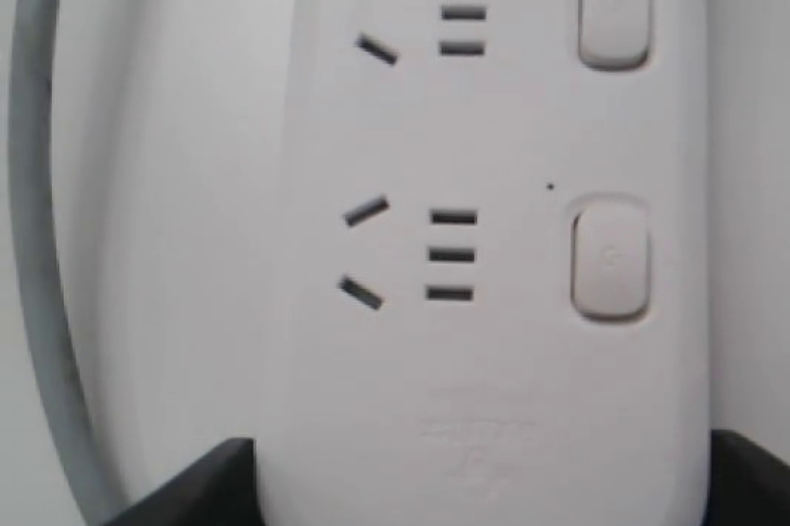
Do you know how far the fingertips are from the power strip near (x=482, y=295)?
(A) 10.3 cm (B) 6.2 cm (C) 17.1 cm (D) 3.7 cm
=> D
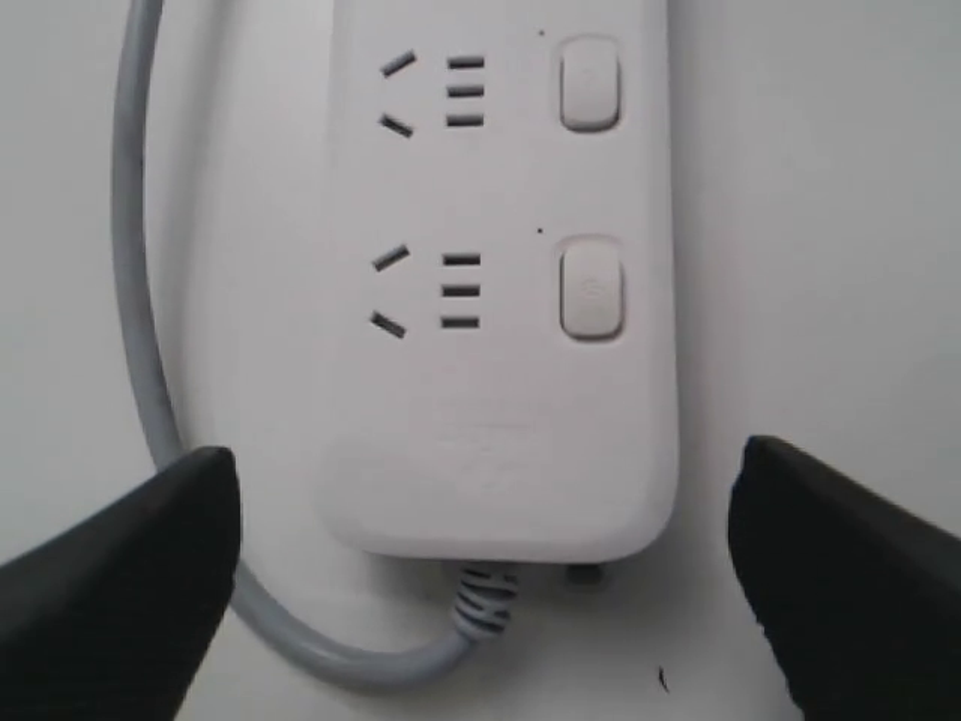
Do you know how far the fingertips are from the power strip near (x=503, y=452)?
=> 1.7 cm
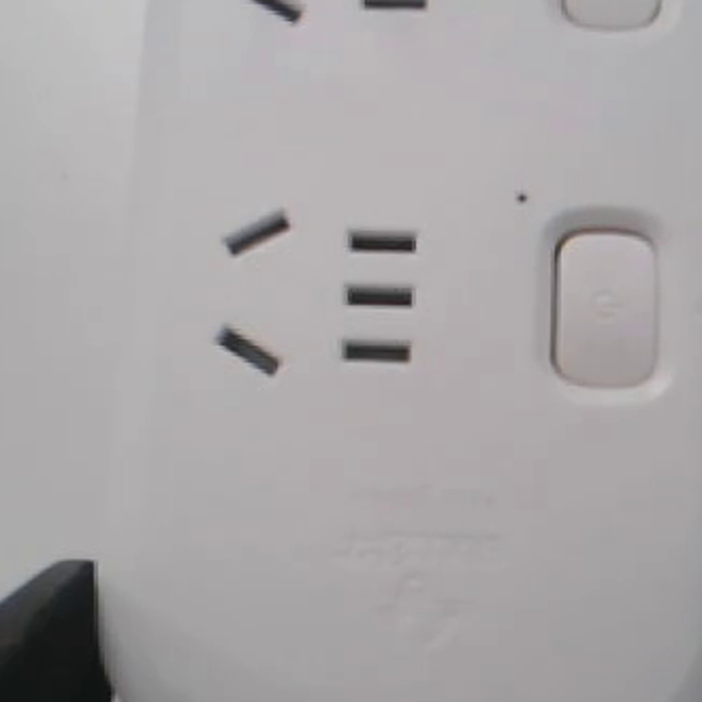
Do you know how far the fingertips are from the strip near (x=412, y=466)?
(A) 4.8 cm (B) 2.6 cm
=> B
